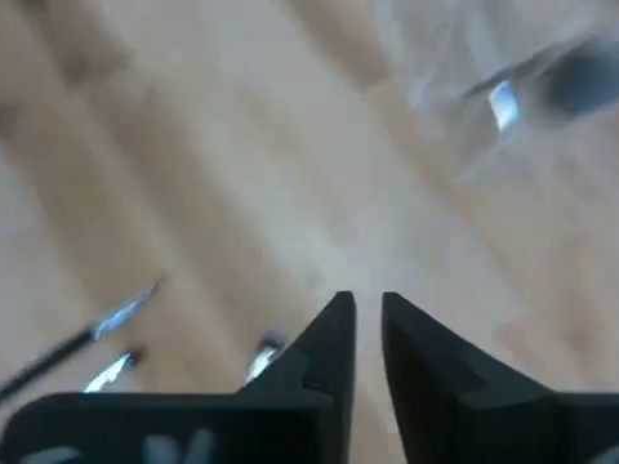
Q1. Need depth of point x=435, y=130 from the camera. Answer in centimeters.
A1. 23.8

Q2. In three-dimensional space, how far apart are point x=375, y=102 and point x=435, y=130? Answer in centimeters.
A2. 3.8

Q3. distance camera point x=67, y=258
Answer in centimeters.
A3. 20.6

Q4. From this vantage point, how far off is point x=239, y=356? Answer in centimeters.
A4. 19.6

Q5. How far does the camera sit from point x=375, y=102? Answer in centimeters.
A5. 24.1

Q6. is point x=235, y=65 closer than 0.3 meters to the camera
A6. Yes

